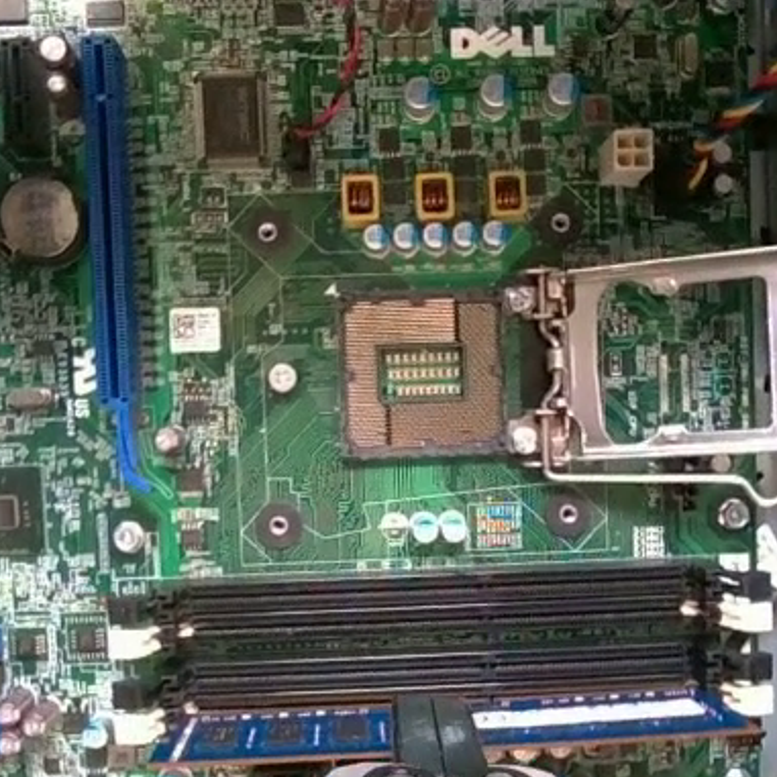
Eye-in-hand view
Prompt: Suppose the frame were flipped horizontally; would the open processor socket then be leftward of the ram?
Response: yes

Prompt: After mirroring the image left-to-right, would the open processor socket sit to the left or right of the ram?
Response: left

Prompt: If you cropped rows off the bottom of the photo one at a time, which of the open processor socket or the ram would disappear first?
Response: the ram

